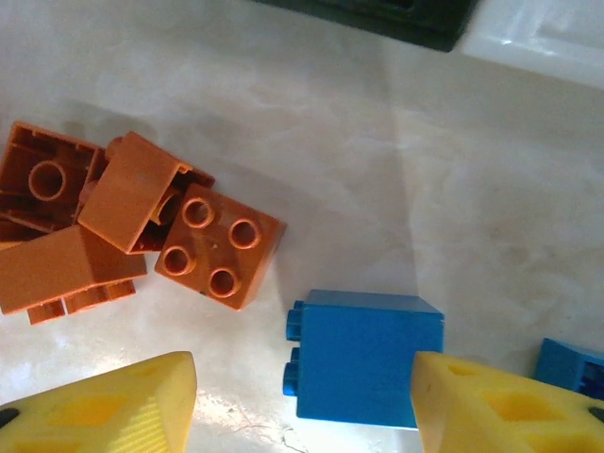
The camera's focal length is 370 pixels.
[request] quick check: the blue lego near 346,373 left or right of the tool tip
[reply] Right
